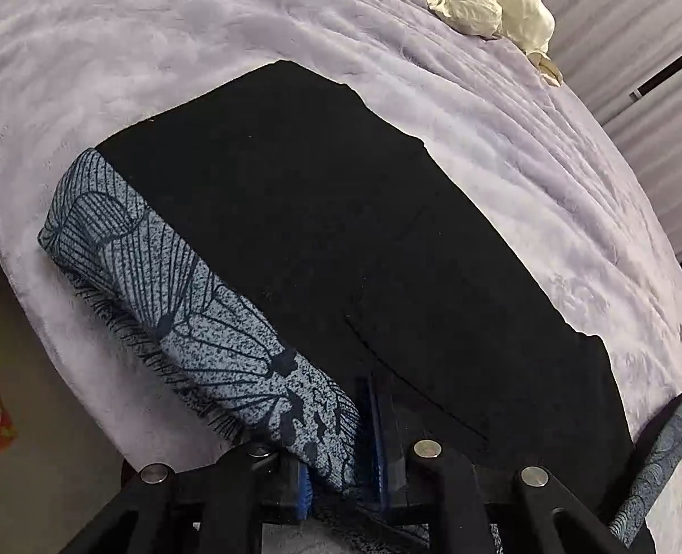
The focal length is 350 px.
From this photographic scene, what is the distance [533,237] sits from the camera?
256mm

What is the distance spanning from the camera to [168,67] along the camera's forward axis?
15.6 cm

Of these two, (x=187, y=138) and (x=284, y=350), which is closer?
(x=284, y=350)

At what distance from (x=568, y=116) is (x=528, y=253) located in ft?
2.24

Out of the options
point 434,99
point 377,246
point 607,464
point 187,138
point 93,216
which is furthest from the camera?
point 434,99

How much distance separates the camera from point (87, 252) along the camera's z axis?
8.3cm

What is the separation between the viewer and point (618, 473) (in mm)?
177

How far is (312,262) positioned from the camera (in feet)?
0.40

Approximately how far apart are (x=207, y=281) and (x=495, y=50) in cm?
77.5

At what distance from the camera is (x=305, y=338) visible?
0.362 ft

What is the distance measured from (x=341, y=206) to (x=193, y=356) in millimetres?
82

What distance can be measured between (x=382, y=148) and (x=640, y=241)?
31.40 inches

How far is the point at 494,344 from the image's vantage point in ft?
0.51

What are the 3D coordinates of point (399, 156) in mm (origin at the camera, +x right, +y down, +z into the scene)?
(29, -61, 167)

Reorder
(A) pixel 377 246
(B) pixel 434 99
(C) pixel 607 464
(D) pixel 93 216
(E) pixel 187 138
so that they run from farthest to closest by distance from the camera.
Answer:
1. (B) pixel 434 99
2. (C) pixel 607 464
3. (A) pixel 377 246
4. (E) pixel 187 138
5. (D) pixel 93 216

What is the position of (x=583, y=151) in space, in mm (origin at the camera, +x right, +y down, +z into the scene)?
(537, -285, 597)

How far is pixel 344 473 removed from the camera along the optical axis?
0.264ft

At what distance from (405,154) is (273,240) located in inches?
3.69

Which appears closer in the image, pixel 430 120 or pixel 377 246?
pixel 377 246

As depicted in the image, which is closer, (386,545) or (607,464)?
(386,545)

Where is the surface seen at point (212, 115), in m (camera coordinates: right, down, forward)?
(-0.052, -0.066, 0.123)

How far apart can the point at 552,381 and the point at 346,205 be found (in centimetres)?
15.6

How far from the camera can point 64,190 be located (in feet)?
0.27
